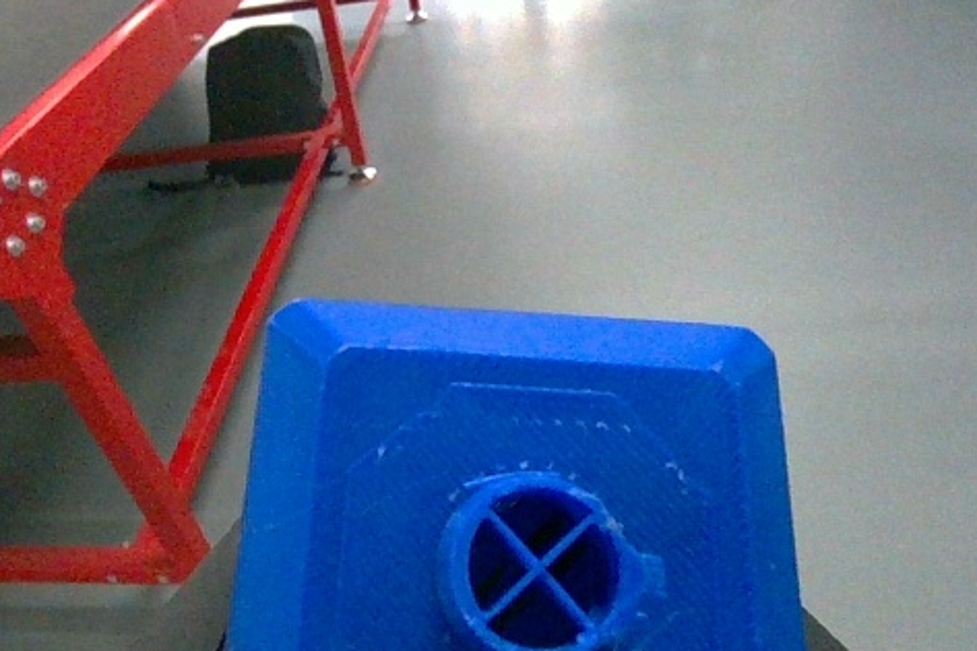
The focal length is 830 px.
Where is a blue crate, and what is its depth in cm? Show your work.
Position in the image: (519, 571)
Endpoints: (242, 549), (794, 549)
Size in the image = 794 - 242 = 552 px
Real size: about 4.4 cm
Depth = focal length * real size / size in the image = 830 * 4.4 / 552 = 6.6 cm
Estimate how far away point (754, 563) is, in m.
0.064
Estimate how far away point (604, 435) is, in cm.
6.5
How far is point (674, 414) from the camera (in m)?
0.065
